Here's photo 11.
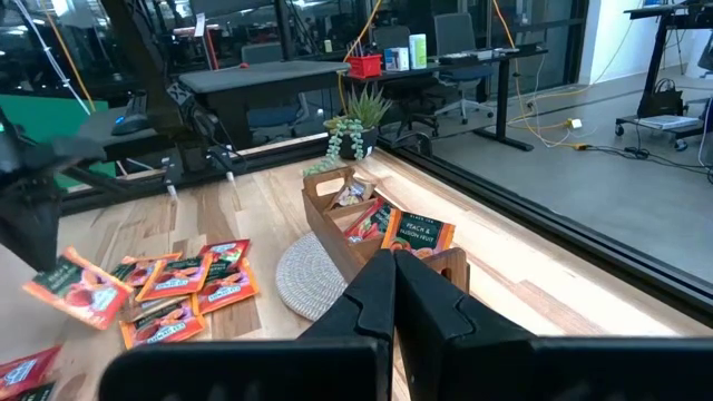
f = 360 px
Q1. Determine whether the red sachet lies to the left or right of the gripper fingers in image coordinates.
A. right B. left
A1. B

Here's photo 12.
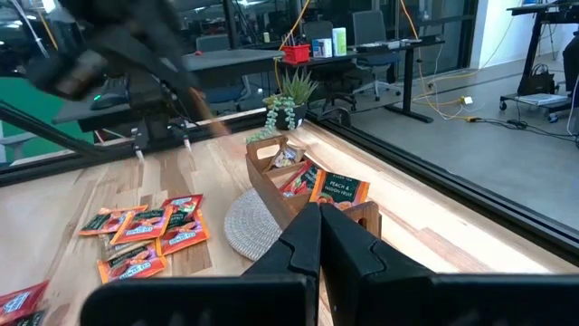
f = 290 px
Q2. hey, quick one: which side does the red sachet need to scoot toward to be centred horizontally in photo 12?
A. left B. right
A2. B

